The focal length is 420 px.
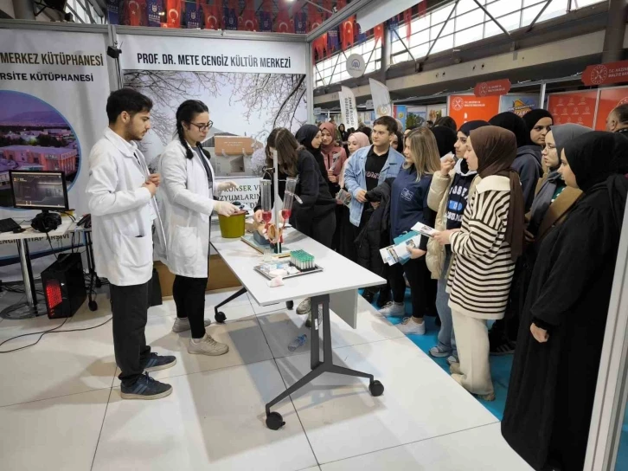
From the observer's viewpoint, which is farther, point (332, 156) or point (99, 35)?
point (332, 156)

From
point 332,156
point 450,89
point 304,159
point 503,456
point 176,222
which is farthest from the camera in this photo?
point 450,89

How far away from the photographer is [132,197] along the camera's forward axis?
194 cm

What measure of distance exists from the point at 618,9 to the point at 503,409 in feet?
20.3

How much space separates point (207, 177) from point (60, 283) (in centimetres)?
168

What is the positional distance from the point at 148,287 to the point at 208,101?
224 centimetres

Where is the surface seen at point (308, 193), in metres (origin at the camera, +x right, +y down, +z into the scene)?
(-0.04, -0.28, 2.82)

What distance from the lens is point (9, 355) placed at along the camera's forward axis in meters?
2.78

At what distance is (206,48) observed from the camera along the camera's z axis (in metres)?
3.76

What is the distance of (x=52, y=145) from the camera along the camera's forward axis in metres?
3.70

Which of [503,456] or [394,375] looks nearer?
[503,456]

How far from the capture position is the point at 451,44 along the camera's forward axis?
9.32m

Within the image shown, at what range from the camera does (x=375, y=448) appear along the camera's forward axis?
1938 mm

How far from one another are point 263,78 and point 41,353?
2899mm

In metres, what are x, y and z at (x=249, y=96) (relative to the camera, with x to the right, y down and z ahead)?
(-0.61, -1.31, 3.97)

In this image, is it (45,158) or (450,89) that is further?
(450,89)

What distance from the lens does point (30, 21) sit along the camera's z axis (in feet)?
11.0

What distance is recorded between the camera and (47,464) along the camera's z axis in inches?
73.6

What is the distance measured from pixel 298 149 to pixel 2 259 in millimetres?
3298

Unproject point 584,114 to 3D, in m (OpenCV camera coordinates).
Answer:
(3.22, -1.44, 5.00)

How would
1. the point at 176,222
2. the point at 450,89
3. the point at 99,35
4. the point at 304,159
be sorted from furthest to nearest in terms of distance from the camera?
the point at 450,89, the point at 99,35, the point at 304,159, the point at 176,222

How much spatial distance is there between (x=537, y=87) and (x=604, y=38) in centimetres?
124

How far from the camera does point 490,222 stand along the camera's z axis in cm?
197
